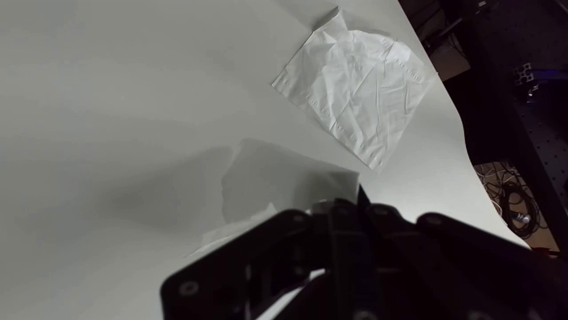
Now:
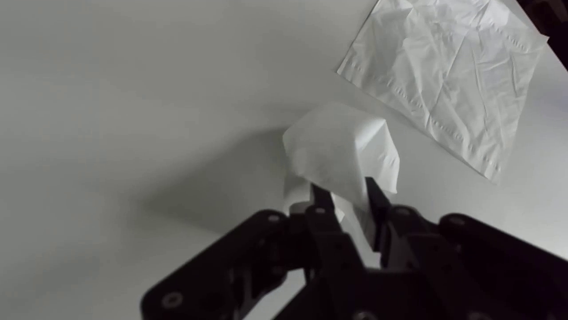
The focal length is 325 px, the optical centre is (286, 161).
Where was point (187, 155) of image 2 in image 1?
[160, 131]
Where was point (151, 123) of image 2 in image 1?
[138, 108]
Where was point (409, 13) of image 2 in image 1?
[332, 47]
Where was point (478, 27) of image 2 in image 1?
[385, 61]
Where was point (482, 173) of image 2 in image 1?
[367, 164]
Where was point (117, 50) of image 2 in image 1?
[120, 58]
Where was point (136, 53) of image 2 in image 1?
[133, 61]
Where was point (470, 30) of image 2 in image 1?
[378, 62]
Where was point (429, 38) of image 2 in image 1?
[344, 66]
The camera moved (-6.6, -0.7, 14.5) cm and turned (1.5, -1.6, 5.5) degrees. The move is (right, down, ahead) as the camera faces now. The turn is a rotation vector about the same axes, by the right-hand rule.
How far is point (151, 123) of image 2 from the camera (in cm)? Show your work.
Same point in image 1: (138, 108)
Lens distortion: small
Without the rotation = (138, 108) rotated by (-1.5, 1.6, -5.5) degrees = (145, 131)
Disparity in y = 131 - 123 = 8 px, too small to triangulate
Depth by eye ≈ 25.6 cm
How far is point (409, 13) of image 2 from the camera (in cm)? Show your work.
Same point in image 1: (332, 47)
Lens distortion: small
Without the rotation = (332, 47) rotated by (-1.5, 1.6, -5.5) degrees = (330, 52)
Disparity in x = 330 - 409 = -79 px
Pixels from centre = 330 - 286 = 44 px
Depth = (focal length × move right - pixels from centre × move ahead) / disparity = (325 × (-6.6) - 44 × 14.5) / (-79) = (-2145 - 638) / (-79) = -2783 / (-79) = 35.2 cm
